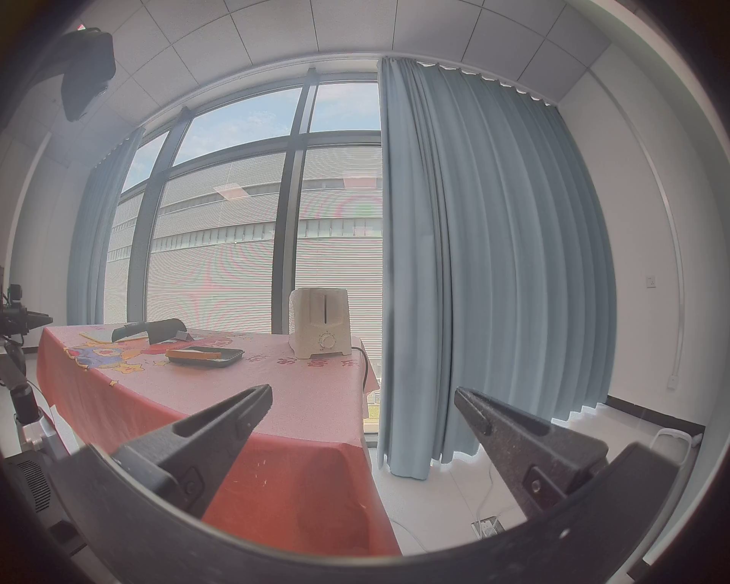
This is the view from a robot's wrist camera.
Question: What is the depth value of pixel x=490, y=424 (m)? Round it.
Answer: About 0.07 metres.

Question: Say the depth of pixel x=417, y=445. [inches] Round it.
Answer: Around 30 inches.

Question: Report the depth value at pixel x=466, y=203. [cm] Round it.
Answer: Roughly 93 centimetres.

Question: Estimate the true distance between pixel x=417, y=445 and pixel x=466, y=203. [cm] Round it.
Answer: Roughly 124 centimetres.

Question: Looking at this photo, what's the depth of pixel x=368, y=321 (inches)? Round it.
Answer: It's about 44 inches away.

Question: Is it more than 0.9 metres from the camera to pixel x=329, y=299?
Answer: Nope.

